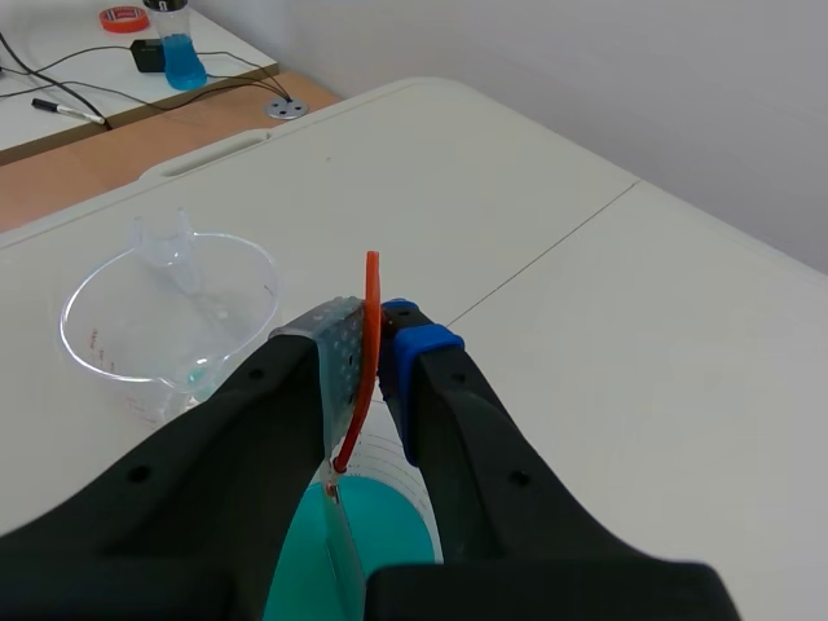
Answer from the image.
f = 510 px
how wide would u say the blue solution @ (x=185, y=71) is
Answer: My estimate is 2.2 inches.
